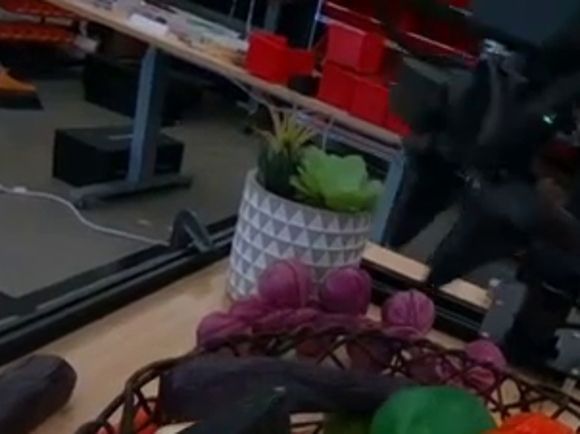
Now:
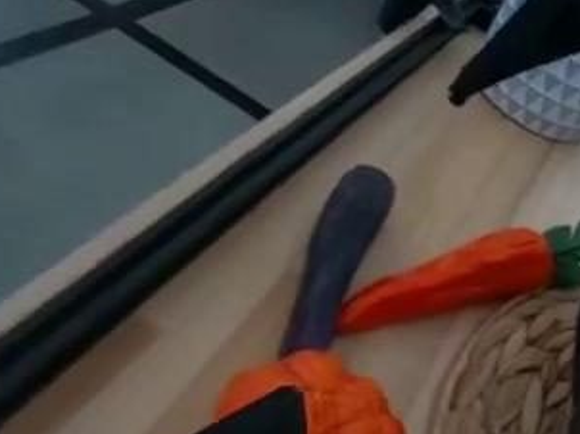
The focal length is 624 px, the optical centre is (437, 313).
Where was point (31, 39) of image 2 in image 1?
out of view
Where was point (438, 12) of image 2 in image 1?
[199, 243]
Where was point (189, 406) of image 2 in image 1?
out of view
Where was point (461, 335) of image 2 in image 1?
out of view
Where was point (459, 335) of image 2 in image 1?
out of view
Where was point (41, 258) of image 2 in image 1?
out of view
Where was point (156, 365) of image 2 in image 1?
out of view
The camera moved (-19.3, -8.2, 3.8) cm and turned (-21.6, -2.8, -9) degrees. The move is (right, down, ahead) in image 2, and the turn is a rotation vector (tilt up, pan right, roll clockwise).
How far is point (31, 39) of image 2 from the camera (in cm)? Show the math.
In image 1: out of view, so can't triangulate
Estimated depth ≈ 155.3 cm
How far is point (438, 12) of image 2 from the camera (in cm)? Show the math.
In image 1: (199, 243)
Lens distortion: small
Without the rotation = (199, 243) rotated by (21.6, 2.8, 9) degrees = (239, -55)
Disparity in x = 239 - 438 = -199 px
Pixels from centre = 239 - 437 = -198 px
Depth = (focal length · move right - pixels from centre · move ahead) / disparity = (624 · (-19.3) - (-198) · 3.8) / (-199) = (-12043.2 - (-752.4)) / (-199) = -11290.8 / (-199) = 56.7 cm
